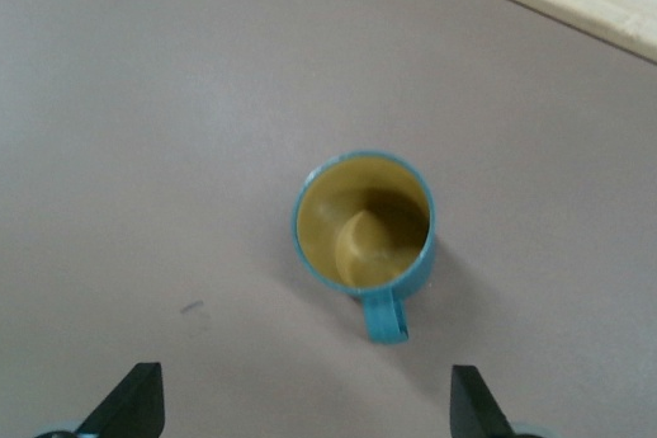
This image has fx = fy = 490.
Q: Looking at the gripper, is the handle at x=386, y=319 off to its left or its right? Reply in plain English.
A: Going by the photo, right.
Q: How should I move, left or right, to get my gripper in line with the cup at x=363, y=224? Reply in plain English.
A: Right!
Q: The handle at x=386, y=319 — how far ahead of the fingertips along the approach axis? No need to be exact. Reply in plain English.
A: It's 0.11 meters.
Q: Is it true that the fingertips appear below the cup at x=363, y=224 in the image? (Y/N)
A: Y.
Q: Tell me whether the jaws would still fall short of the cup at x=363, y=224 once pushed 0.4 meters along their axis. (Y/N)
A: N.
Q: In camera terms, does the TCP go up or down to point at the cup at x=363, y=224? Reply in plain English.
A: Head up to aim at the cup at x=363, y=224.
